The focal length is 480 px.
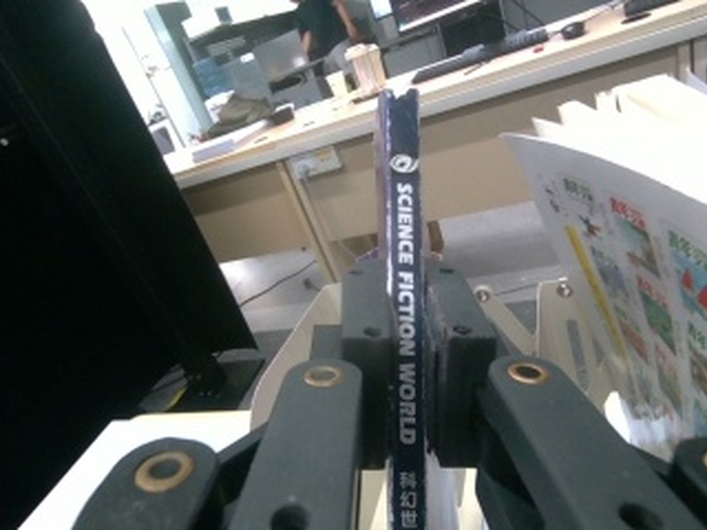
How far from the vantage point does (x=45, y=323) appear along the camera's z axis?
4.503 ft

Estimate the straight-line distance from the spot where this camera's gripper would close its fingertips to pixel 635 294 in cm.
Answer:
14.0

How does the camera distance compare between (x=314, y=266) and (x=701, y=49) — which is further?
(x=314, y=266)

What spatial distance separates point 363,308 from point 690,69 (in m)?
1.489

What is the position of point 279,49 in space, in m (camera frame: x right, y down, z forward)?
(-0.638, -1.858, 4.130)

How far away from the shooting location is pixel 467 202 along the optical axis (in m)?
1.554

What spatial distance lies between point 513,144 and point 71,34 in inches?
56.35

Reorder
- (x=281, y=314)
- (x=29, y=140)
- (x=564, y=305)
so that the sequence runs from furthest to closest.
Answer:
(x=281, y=314) > (x=29, y=140) > (x=564, y=305)

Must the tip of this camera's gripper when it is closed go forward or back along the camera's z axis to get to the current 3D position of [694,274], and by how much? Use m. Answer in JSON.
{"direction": "forward", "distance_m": 0.028}

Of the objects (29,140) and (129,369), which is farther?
(129,369)

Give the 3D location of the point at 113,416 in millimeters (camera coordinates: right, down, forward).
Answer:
(-776, 490, 1545)

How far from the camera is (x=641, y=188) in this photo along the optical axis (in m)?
0.149

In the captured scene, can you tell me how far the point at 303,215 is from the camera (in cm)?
172.8

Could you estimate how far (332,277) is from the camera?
1852mm

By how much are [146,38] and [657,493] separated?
501.0 centimetres

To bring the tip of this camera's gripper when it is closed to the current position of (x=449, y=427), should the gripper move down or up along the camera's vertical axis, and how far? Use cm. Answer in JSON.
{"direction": "down", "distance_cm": 2.1}

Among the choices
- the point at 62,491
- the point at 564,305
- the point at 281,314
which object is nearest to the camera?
the point at 564,305

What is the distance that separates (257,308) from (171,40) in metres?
3.256

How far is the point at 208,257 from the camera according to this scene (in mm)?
1518

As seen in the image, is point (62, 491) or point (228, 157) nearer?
point (62, 491)

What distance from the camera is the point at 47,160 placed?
53.48 inches

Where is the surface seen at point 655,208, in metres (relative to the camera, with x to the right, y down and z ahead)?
(0.093, -0.017, 0.147)

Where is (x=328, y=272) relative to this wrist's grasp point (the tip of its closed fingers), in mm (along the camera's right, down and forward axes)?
(-106, 23, 1733)

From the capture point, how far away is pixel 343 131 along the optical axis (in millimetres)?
1514

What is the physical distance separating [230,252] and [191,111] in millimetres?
3168

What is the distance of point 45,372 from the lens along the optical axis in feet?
4.458

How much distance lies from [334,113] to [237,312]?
2.464 feet
